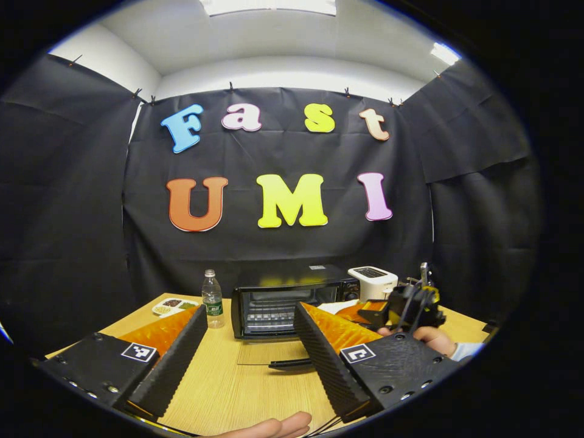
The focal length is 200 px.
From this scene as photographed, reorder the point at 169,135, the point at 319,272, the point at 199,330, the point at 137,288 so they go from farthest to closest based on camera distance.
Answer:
the point at 169,135 > the point at 137,288 > the point at 319,272 > the point at 199,330

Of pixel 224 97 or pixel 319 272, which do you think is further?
pixel 224 97

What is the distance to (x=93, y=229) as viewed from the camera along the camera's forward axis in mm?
496

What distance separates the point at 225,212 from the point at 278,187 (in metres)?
0.28

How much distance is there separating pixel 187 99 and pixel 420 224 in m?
1.63

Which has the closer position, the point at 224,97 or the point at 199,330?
the point at 199,330

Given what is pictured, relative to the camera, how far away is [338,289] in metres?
0.45

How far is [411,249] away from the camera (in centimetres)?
93.9

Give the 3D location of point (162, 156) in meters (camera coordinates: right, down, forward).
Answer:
(-0.657, -0.387, 0.799)

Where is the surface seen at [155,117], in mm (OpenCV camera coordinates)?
(-765, -712, 788)

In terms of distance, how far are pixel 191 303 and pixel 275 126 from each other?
1043 millimetres

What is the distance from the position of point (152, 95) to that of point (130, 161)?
2.066 ft

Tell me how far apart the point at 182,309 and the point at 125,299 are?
0.43 metres

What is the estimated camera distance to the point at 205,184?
33.52 inches

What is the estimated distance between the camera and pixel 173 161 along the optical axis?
82.0cm

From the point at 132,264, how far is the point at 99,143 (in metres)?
0.71

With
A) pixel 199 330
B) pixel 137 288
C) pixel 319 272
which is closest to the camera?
pixel 199 330

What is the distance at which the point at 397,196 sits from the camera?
3.215 ft

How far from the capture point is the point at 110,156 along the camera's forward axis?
572 millimetres

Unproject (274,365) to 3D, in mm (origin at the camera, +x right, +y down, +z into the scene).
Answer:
(-17, 353, 300)

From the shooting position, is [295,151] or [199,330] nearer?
[199,330]

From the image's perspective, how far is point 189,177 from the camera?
0.84 m

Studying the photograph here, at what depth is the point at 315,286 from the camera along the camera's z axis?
0.43m
